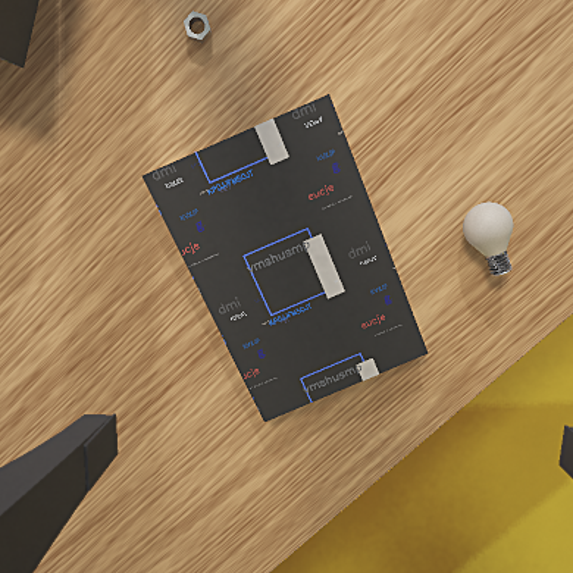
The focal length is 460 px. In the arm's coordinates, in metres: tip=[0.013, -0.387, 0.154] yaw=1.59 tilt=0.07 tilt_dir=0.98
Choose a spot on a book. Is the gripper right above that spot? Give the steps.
Book: at (290, 257)
Where the gripper would land: (298, 264)
Error right in the image ≈ -0.007 m
Error up in the image ≈ 0.005 m
Image right, in the arm's axes = (cos(yaw), sin(yaw)) = (cos(1.59), sin(1.59)) = (-0.019, 1.000)
Image up, in the arm's axes = (-sin(yaw), cos(yaw)) = (-1.000, -0.019)
Move = error right × image right + error up × image up = -0.007 × (-0.019, 1.000) + 0.005 × (-1.000, -0.019) = (-0.005, -0.007) m
Goal = tip + move = (0.013, -0.387) + (-0.005, -0.007) = (0.008, -0.394) m
Distance to move = √((-0.005)² + (-0.007)²) = 0.009 m
Lined up (within 0.02 m)? 0.009 < 0.02, so yes
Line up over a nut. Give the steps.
Nut: at (191, 21)
Where the gripper would land: (298, 264)
Error right in the image ≈ -0.079 m
Error up in the image ≈ 0.166 m
Image right, in the arm's axes = (cos(yaw), sin(yaw)) = (cos(1.59), sin(1.59)) = (-0.019, 1.000)
Image up, in the arm's axes = (-sin(yaw), cos(yaw)) = (-1.000, -0.019)
Move = error right × image right + error up × image up = -0.079 × (-0.019, 1.000) + 0.166 × (-1.000, -0.019) = (-0.164, -0.082) m
Goal = tip + move = (0.013, -0.387) + (-0.164, -0.082) = (-0.151, -0.469) m
Distance to move = √((-0.164)² + (-0.082)²) = 0.183 m
Lined up to begin with (within 0.02 m)? 0.183 ≥ 0.02, so no
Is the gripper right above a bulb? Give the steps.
Bulb: at (489, 234)
Where the gripper would land: (298, 264)
Error right in the image ≈ 0.139 m
Error up in the image ≈ 0.029 m
Image right, in the arm's axes = (cos(yaw), sin(yaw)) = (cos(1.59), sin(1.59)) = (-0.019, 1.000)
Image up, in the arm's axes = (-sin(yaw), cos(yaw)) = (-1.000, -0.019)
Move = error right × image right + error up × image up = 0.139 × (-0.019, 1.000) + 0.029 × (-1.000, -0.019) = (-0.032, 0.138) m
Goal = tip + move = (0.013, -0.387) + (-0.032, 0.138) = (-0.019, -0.249) m
Distance to move = √((-0.032)² + 0.138²) = 0.142 m
Lined up (within 0.02 m)? 0.142 ≥ 0.02, so no
